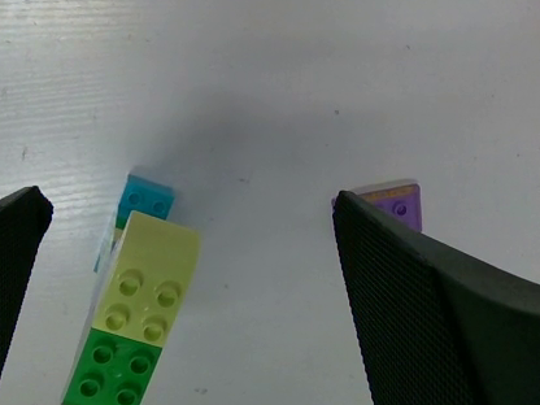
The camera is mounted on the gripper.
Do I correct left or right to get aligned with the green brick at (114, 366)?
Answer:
left
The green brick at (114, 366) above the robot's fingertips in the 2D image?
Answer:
no
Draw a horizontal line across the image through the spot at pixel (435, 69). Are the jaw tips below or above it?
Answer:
below
